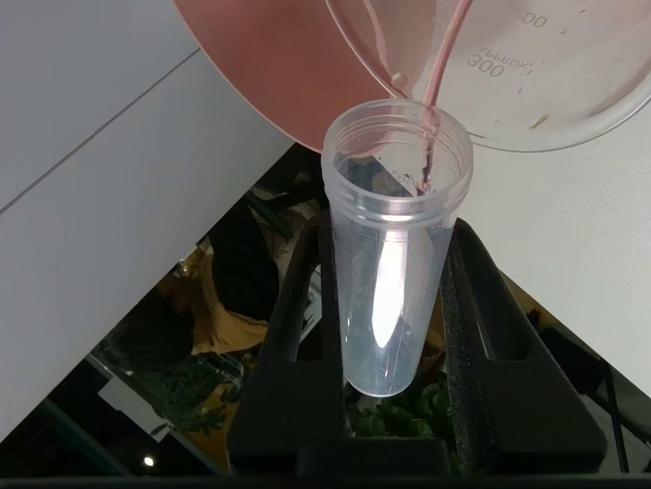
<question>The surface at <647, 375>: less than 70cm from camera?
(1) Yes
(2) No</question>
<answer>1</answer>
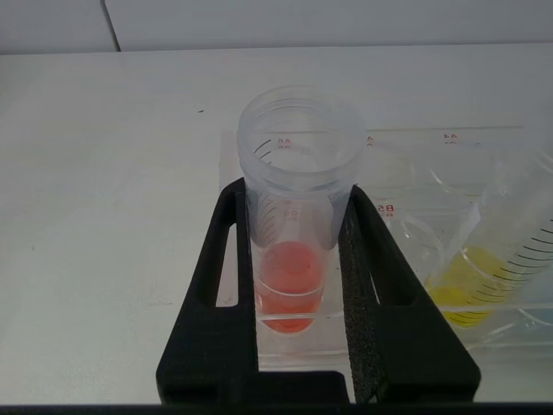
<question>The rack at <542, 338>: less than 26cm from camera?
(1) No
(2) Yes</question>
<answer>2</answer>
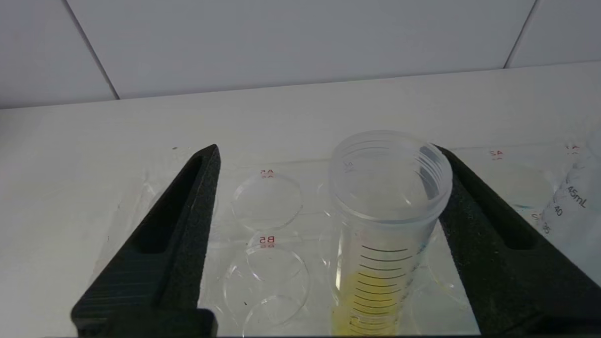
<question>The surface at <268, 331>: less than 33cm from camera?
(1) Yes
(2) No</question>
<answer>1</answer>
